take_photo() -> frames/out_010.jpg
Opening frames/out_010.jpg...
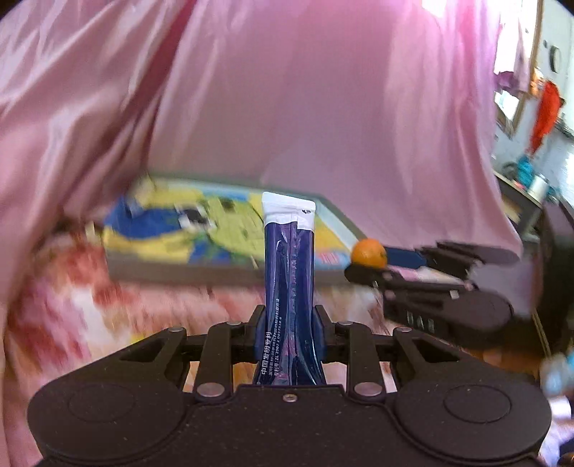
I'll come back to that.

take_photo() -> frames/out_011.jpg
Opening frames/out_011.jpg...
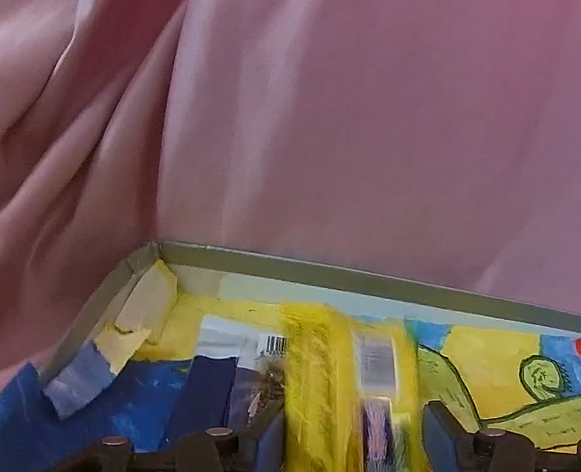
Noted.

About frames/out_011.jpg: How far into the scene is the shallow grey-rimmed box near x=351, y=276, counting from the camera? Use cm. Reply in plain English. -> Approximately 28.9 centimetres.
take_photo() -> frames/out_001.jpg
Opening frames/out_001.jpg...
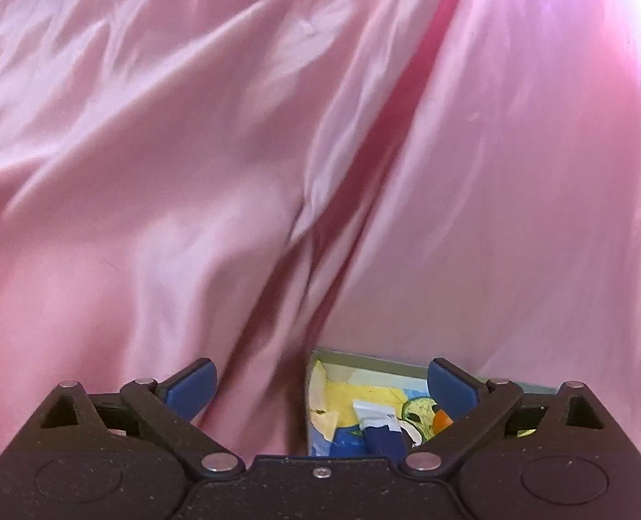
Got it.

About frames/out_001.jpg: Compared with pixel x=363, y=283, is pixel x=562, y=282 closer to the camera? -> No
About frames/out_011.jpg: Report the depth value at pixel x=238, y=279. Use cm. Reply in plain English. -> I'd say 29.2 centimetres.
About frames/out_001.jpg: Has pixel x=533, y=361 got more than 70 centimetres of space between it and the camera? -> No
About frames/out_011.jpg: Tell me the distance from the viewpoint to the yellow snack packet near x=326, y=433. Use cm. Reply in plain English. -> Approximately 12.9 centimetres.
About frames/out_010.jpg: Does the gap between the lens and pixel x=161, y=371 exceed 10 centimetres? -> No
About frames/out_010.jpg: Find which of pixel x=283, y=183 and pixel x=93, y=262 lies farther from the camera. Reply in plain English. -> Pixel x=283, y=183 is the farther one.
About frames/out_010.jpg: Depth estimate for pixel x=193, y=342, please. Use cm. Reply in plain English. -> 9.0 centimetres from the camera.
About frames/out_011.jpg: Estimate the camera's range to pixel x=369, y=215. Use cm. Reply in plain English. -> I'd say 27.7 centimetres.
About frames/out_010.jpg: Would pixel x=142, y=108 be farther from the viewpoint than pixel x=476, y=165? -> No
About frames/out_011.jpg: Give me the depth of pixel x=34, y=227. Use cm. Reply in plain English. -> Somewhere near 21.1 centimetres.
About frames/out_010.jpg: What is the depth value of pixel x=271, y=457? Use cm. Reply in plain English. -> It's roughly 4.0 centimetres from the lens.
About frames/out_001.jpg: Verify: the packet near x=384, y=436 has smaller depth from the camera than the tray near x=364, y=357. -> Yes
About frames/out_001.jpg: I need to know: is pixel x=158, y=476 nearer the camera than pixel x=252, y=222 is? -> Yes
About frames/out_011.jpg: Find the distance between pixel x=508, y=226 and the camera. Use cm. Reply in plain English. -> The camera is 28.6 centimetres from pixel x=508, y=226.
